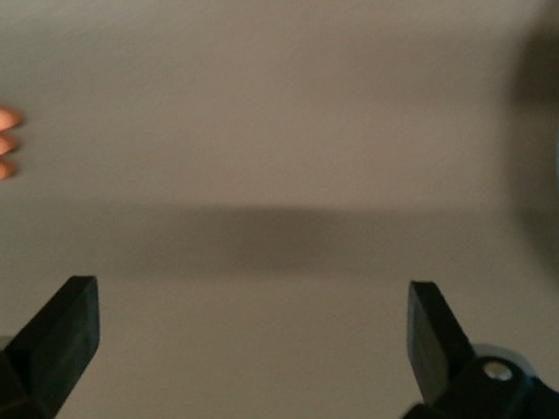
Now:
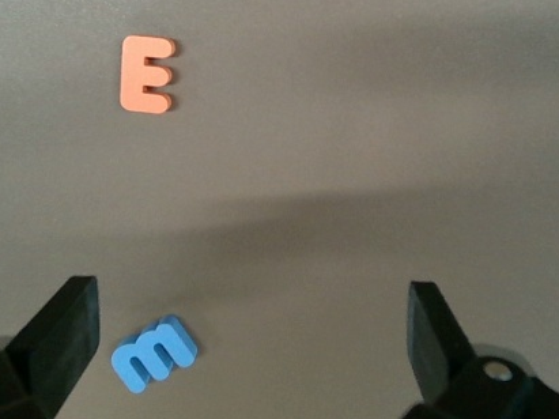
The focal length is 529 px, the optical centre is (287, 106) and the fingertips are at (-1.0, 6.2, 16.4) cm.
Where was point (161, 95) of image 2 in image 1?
out of view
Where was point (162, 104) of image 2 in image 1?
[0, 171]
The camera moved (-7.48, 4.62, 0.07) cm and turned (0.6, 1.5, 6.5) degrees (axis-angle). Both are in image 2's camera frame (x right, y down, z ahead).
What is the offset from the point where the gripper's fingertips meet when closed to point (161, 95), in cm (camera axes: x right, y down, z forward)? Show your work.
Match in image 1: out of view, so can't triangulate
Depth ≈ 22.1 cm
Right of the camera = (x - centre x) · depth / focal length = (161 - 287) · 22.1 / 529 = -5.3 cm
Down from the camera = (y - centre y) · depth / focal length = (95 - 106) · 22.1 / 529 = -0.5 cm
From the fingertips = (right, down, depth) - fingertips = (-5.3, -0.5, 22.1) - (-1.0, 6.2, 16.4) = (-4.3, -6.7, 5.7) cm
Between the fingers? no
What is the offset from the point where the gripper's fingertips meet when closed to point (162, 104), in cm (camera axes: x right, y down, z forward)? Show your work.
Match in image 1: (0, 171)
Lens distortion: small
Corrected for the turn = (0, 171) rotated by (-0.6, -1.5, -6.5) degrees = (-9, 211)
Parallax in x = -9 - 162 = -171 px
Pixels from centre = -9 - 287 = -296 px
Depth = (focal length · move right - pixels from centre · move ahead) / parallax = (529 · (-7.48) - (-296) · 0.07) / (-171) = (-3956.92 - (-20.72)) / (-171) = -3936.2 / (-171) = 23.0 cm
Right of the camera = (x - centre x) · depth / focal length = (162 - 287) · 23.0 / 529 = -5.4 cm
Down from the camera = (y - centre y) · depth / focal length = (104 - 106) · 23.0 / 529 = -0.1 cm
From the fingertips = (right, down, depth) - fingertips = (-5.4, -0.1, 23.0) - (-1.0, 6.2, 16.4) = (-4.4, -6.3, 6.6) cm
Between the fingers? no
